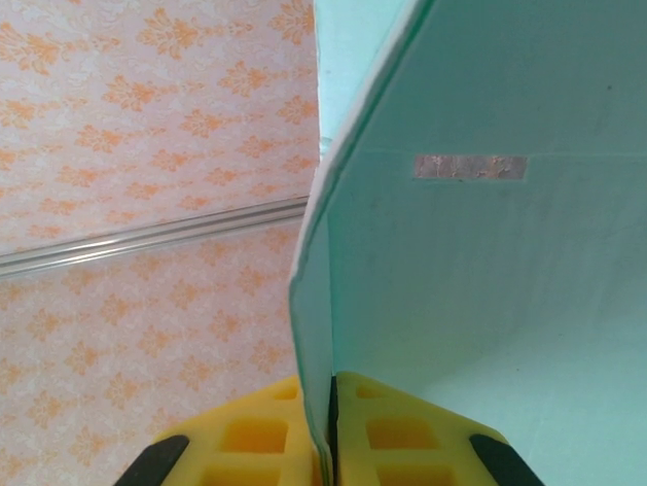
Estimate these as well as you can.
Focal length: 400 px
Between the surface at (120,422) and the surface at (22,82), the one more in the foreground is the surface at (22,82).
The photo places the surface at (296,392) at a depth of 8.0cm.
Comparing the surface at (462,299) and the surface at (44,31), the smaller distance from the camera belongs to the surface at (462,299).
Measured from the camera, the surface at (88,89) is 41.5cm away.
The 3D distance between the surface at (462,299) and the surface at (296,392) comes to 4.0cm.
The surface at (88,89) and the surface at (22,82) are 5.6cm apart.
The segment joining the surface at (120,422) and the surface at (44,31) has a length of 58.2cm.
